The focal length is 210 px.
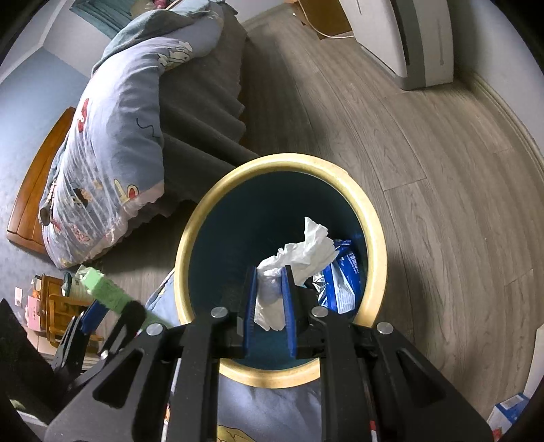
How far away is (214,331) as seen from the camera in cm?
6.7

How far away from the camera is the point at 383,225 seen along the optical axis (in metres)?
0.397

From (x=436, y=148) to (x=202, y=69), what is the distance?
0.638 m

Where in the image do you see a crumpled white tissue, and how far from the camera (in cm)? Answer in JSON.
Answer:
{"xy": [302, 250], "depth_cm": 14.0}

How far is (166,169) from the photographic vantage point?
35.9cm

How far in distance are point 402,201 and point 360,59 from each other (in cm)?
64.5

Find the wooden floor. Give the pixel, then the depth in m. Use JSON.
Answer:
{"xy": [424, 153], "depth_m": 0.384}

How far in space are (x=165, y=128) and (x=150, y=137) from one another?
106mm

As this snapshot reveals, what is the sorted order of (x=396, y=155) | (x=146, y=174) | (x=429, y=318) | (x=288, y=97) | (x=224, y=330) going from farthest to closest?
(x=288, y=97)
(x=396, y=155)
(x=429, y=318)
(x=146, y=174)
(x=224, y=330)

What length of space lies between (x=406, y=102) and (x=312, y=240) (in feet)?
1.981

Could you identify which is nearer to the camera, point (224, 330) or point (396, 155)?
point (224, 330)

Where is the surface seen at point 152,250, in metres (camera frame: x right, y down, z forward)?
(-0.496, 0.119, 0.788)

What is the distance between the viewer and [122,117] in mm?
195

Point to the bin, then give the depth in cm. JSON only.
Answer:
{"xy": [376, 238], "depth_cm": 15.5}

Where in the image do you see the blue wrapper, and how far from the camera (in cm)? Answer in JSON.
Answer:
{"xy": [342, 272], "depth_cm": 34.8}

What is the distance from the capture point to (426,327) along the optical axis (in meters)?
0.279

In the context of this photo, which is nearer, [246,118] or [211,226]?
[211,226]

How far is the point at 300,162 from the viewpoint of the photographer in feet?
0.730

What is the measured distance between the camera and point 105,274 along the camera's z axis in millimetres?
1066

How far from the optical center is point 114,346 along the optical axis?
90 millimetres

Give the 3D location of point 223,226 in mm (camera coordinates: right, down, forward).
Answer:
(-68, 5, 307)
